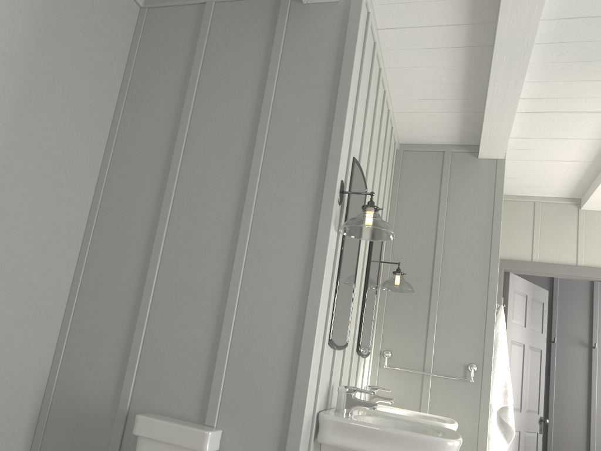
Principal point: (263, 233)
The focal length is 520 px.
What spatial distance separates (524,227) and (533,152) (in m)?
0.97

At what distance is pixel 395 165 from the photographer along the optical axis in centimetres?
390

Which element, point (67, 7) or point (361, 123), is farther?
point (361, 123)

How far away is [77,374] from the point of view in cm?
228

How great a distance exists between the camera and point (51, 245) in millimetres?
2267

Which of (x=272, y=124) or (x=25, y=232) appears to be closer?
(x=25, y=232)

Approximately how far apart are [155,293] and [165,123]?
2.71 feet

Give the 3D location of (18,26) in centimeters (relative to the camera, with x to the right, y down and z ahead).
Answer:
(-95, -81, 201)

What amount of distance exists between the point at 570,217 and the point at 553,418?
2.12 metres

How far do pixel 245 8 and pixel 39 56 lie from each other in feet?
3.25

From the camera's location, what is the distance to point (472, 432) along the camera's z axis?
3.28 meters

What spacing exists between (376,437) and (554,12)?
2011 mm

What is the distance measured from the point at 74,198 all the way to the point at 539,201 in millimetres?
3857

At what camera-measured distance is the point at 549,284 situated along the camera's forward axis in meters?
5.47

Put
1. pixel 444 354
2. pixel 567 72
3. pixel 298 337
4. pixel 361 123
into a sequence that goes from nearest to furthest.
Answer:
pixel 298 337 < pixel 361 123 < pixel 567 72 < pixel 444 354

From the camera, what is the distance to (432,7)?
2.44 m

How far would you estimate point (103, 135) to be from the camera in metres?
2.54

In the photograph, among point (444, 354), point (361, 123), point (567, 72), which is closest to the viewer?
point (361, 123)

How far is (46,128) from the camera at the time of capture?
7.17 feet

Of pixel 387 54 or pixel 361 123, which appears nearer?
pixel 361 123

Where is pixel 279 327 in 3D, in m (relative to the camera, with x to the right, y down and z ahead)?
(0.06, 0.37, 2.04)

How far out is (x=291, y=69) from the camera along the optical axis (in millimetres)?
2342

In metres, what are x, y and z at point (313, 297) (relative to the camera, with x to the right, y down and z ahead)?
(0.19, 0.25, 2.02)
